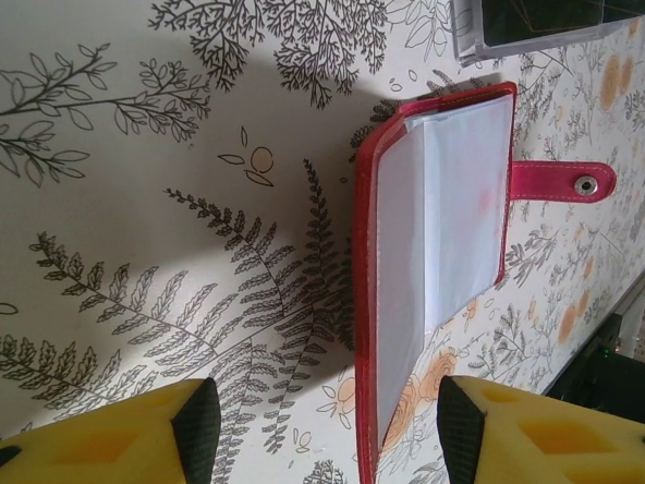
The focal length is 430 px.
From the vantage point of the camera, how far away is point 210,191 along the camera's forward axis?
0.357 feet

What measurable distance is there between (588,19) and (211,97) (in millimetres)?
137

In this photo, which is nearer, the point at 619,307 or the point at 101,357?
the point at 101,357

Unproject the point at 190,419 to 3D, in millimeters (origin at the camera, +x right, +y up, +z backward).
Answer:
(-24, -32, -76)

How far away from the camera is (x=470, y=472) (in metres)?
0.08

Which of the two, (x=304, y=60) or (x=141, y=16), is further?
(x=304, y=60)

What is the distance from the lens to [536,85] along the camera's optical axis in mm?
228

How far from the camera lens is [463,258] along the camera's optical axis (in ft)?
0.63

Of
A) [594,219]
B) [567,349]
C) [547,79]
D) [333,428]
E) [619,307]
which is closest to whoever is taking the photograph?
[333,428]

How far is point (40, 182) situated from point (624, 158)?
0.46 metres

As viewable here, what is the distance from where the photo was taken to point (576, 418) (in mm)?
69

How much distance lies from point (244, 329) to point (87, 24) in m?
0.09

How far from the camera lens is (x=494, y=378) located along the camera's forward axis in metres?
0.28

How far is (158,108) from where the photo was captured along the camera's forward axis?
9.5cm

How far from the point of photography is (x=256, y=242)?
122 mm

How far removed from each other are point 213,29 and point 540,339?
1.097 ft

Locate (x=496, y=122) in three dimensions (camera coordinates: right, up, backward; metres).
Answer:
(0.075, 0.052, -0.183)

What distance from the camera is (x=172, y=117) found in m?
0.10

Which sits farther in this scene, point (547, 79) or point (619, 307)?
point (619, 307)

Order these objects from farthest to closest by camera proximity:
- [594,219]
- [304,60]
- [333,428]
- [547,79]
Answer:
[594,219] > [547,79] > [333,428] > [304,60]

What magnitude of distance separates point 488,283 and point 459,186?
0.223 ft

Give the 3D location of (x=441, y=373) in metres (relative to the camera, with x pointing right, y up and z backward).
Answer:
(0.063, -0.070, -0.225)

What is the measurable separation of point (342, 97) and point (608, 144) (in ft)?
1.03
